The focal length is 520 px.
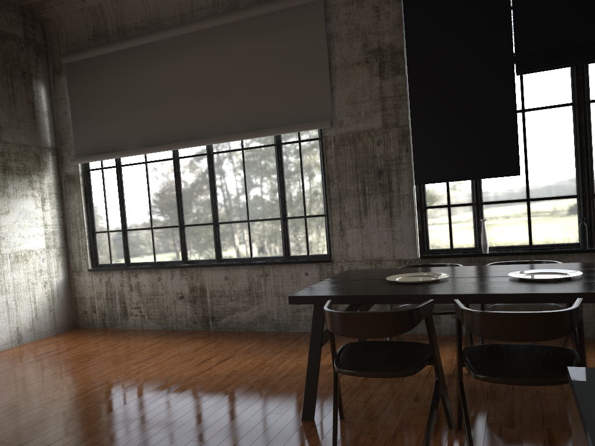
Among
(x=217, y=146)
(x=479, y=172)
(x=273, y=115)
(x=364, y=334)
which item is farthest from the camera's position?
(x=217, y=146)

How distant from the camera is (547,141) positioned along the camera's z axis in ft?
19.4

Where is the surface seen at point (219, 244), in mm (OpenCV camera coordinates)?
(-1164, 77, 7670)

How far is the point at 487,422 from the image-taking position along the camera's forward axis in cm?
380

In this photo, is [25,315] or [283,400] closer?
[283,400]

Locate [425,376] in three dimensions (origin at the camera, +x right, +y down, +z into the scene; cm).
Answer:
(122, 131, 492)

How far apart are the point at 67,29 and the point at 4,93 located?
4.93ft

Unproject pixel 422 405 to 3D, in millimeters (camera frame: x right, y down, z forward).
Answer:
(1020, 1359, 4213)

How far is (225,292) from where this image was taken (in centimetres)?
759

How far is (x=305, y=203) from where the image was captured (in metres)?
7.10

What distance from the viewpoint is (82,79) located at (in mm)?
8246

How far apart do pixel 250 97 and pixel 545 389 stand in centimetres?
509

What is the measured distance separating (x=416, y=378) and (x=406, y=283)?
3.78ft

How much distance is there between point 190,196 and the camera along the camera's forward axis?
308 inches

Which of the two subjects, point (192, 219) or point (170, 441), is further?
point (192, 219)

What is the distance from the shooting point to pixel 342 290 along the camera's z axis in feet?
13.7

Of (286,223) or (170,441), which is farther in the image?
(286,223)

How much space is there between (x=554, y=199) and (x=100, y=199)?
671 cm

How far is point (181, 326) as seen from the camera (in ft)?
26.0

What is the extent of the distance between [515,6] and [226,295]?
5248mm

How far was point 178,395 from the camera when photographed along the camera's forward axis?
4.92 meters

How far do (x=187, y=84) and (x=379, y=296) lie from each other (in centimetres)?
510

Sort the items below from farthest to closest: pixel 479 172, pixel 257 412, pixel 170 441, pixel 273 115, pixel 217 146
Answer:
1. pixel 217 146
2. pixel 273 115
3. pixel 479 172
4. pixel 257 412
5. pixel 170 441
